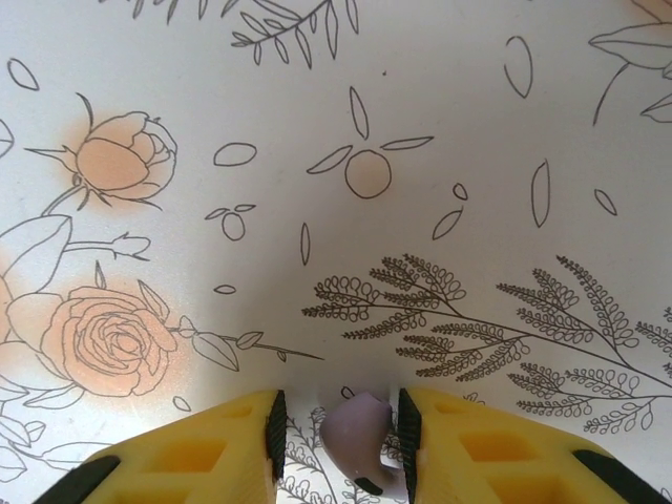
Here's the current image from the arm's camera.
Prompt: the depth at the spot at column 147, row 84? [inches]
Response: 2.9

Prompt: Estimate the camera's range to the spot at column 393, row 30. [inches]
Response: 2.9

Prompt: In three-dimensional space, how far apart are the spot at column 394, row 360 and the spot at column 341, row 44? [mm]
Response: 65

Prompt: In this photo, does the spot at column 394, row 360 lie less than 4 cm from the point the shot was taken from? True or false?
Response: False.

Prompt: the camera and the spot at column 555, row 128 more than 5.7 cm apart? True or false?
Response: True.

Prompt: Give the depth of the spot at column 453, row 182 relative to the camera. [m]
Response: 0.081

